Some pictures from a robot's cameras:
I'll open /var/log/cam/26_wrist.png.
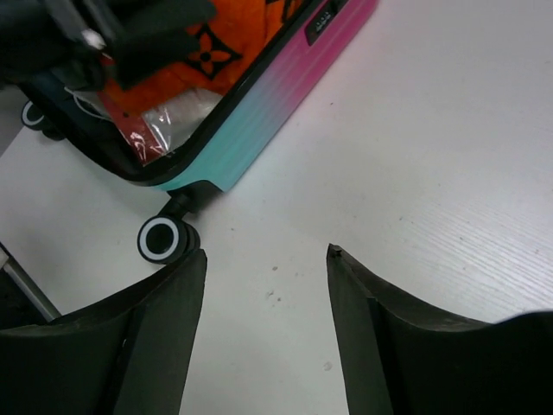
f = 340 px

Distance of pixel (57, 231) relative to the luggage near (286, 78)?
38 centimeters.
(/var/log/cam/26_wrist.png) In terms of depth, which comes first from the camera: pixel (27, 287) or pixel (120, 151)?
Pixel (120, 151).
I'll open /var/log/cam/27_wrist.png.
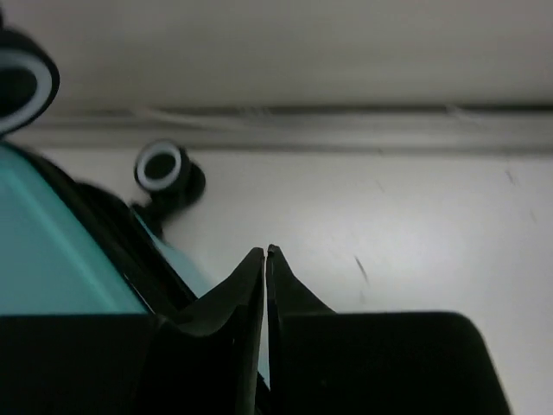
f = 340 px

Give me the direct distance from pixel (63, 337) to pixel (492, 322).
38 centimeters.
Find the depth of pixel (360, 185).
36 centimeters.
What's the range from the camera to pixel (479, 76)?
32 centimeters.
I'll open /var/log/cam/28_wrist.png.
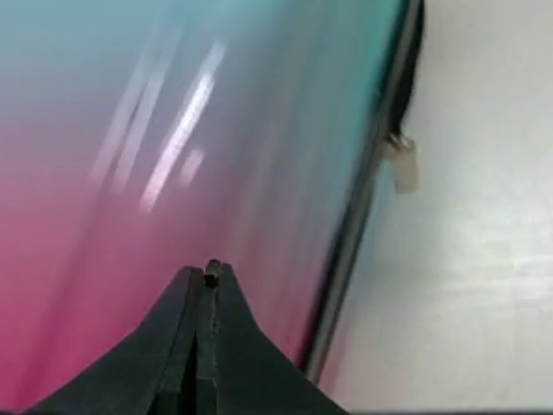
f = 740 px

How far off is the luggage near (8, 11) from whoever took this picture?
20 centimeters.
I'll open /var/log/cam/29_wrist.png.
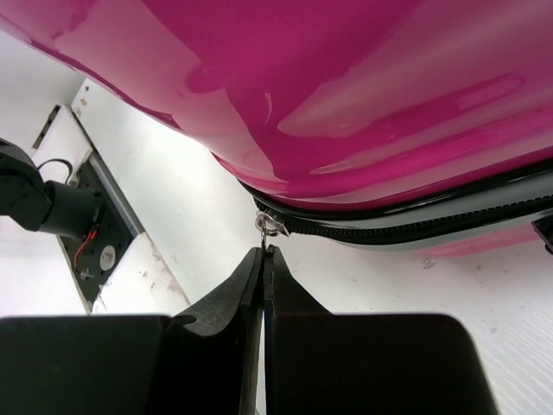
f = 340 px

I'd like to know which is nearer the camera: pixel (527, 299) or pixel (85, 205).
Pixel (527, 299).
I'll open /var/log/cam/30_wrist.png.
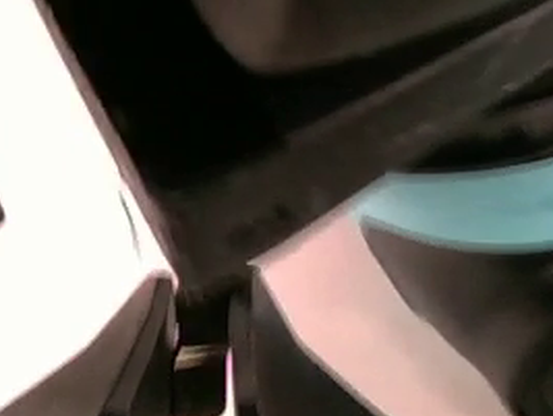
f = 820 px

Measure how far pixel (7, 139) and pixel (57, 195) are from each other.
6 centimeters.
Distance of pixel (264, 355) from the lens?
10 centimeters.
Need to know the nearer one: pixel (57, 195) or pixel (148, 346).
Pixel (148, 346).
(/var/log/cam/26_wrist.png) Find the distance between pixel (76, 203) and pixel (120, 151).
20 centimeters.
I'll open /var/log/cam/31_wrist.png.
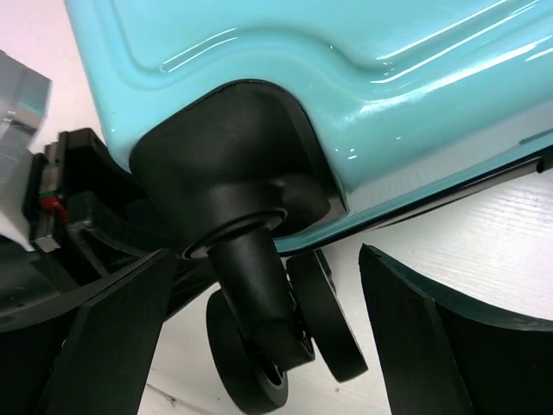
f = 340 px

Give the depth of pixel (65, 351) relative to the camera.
8 centimeters.
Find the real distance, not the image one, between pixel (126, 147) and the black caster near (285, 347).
9 centimeters.
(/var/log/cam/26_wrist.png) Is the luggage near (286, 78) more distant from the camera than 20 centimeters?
Yes.
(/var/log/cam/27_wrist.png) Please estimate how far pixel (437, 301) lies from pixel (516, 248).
10 centimeters.
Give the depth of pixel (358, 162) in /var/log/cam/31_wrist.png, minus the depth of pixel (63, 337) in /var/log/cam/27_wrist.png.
9 centimeters.
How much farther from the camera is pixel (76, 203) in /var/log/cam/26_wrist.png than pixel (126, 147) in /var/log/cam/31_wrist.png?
36 centimeters.
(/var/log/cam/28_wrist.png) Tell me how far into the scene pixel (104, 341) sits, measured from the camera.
16 centimeters.
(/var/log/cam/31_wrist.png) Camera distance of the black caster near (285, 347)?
13 centimeters.
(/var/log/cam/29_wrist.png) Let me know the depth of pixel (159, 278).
34 centimeters.
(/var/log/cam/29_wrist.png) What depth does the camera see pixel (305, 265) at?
25 centimeters.
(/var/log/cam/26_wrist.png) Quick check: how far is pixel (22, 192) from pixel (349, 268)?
59 centimeters.
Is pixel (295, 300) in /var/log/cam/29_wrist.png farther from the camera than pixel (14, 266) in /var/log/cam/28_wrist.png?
No.
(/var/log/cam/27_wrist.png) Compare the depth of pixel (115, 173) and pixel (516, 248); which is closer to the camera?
Pixel (516, 248).
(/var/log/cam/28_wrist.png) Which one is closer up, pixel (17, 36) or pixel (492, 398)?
Pixel (17, 36).
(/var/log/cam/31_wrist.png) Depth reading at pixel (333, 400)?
30 centimeters.
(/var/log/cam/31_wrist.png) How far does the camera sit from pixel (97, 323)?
9 centimeters.
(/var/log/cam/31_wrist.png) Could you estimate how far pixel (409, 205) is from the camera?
18 centimeters.
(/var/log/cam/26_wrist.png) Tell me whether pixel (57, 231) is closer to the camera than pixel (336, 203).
No.
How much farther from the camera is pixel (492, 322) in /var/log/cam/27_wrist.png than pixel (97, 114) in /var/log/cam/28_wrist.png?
14 centimeters.
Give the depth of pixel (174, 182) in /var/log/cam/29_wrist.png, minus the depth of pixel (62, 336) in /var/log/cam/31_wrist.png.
29 centimeters.
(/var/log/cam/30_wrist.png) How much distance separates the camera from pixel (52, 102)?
38 centimeters.
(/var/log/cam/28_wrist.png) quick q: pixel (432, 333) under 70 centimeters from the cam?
Yes.
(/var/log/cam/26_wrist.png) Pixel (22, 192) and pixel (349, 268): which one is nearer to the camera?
Pixel (349, 268).
